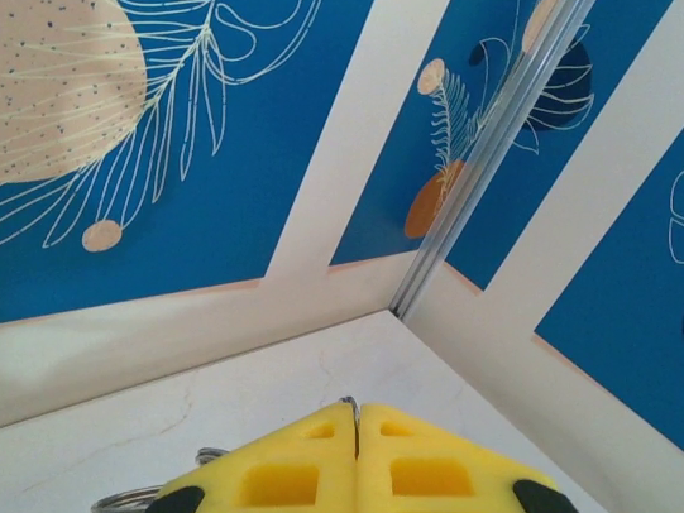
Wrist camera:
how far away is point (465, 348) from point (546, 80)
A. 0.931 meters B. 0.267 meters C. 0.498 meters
C.
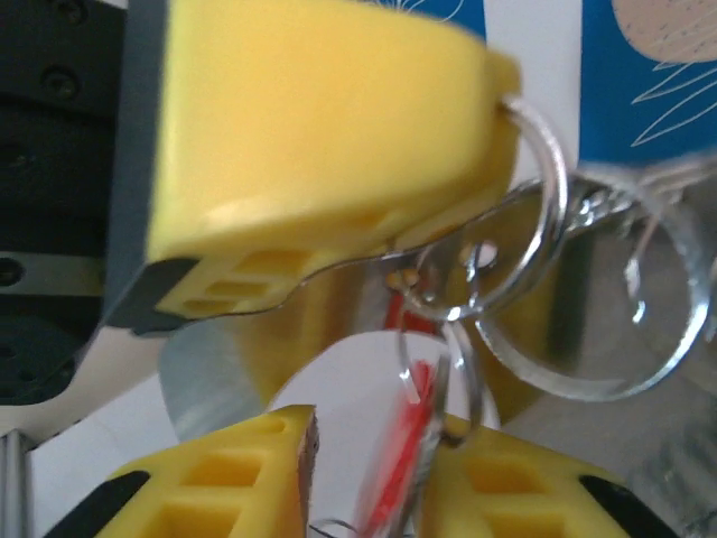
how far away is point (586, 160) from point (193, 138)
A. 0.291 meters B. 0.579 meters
B.
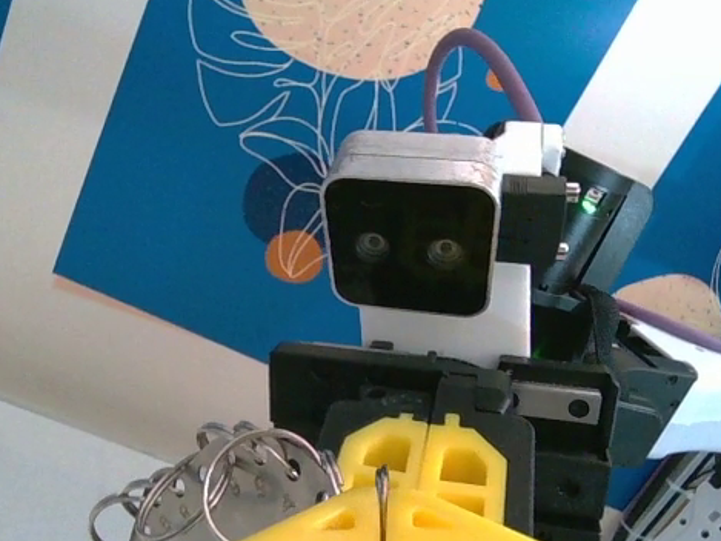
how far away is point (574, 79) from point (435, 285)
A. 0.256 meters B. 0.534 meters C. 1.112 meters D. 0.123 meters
B.
